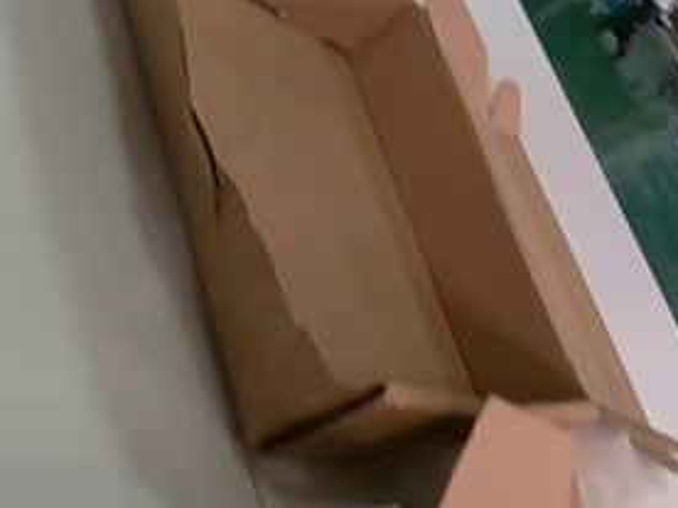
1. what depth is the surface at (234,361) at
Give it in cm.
32cm
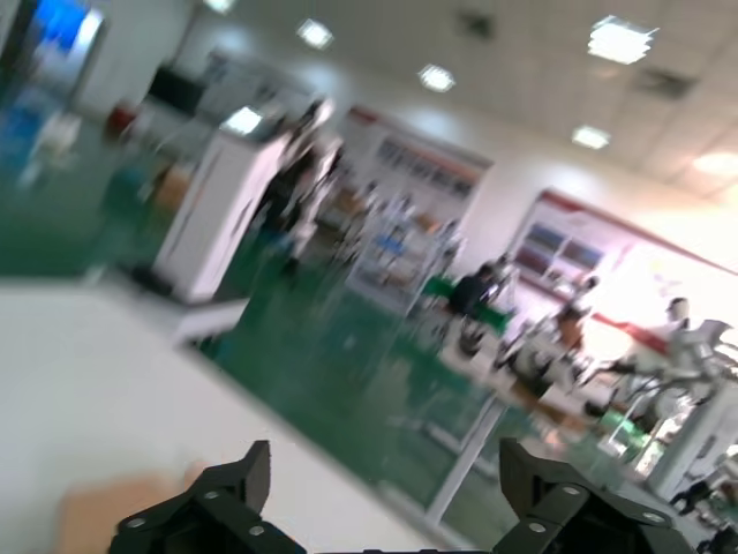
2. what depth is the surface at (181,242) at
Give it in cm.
209cm
